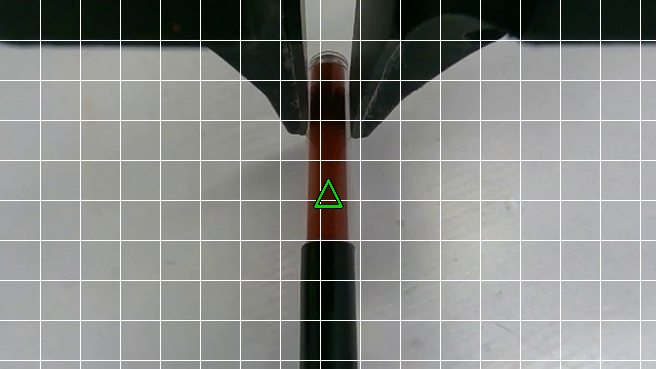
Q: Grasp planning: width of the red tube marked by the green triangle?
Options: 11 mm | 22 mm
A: 11 mm
